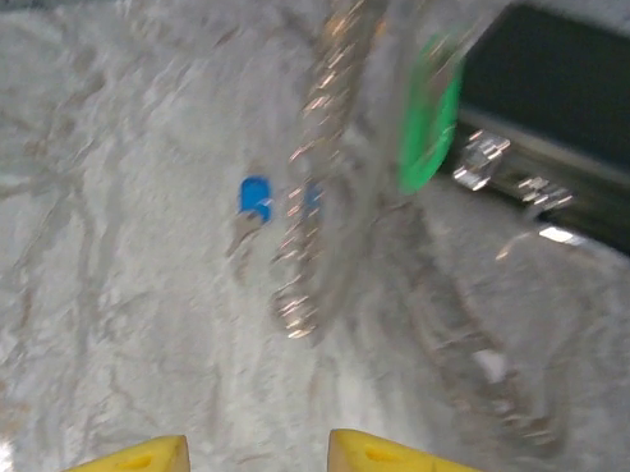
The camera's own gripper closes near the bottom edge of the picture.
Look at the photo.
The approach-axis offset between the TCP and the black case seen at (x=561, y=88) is 32 centimetres.
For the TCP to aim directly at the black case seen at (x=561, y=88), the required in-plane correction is 23 centimetres to the right and 4 centimetres up.
